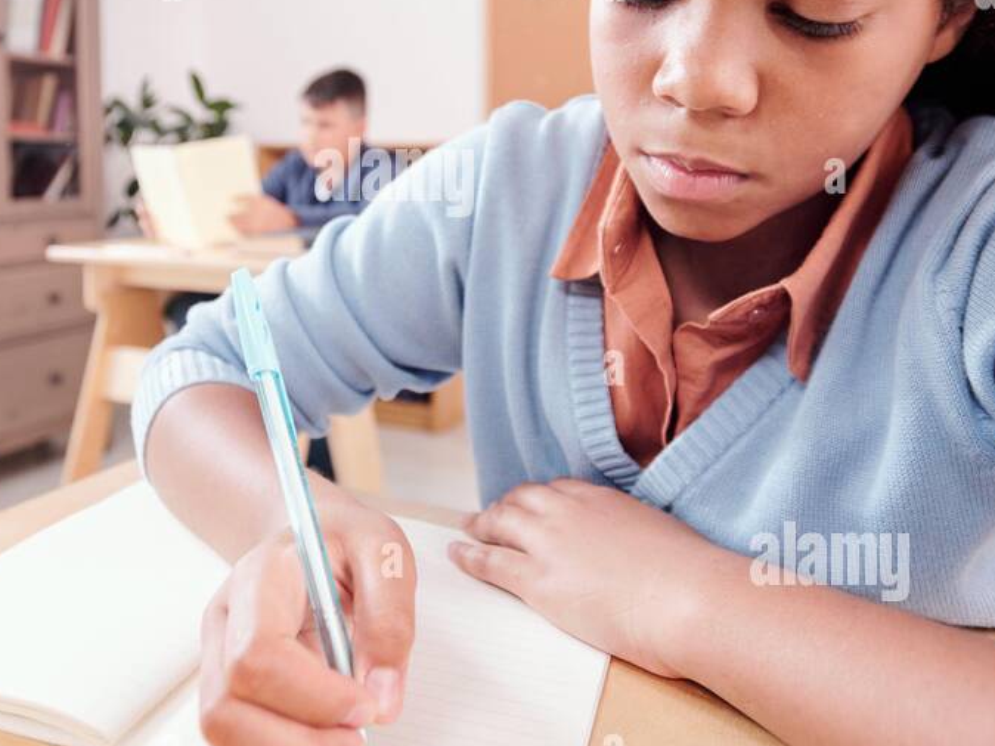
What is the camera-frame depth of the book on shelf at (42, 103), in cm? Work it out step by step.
Edge pixels: (10, 103), (76, 103)
True span parallel to the image plane: about 21.1 cm
Span in the image = 76 - 10 = 66 px
Focal length: about 1010 px
Depth = focal length * true span / span in the image = 1010 * 21.1 / 66 = 322.9 cm
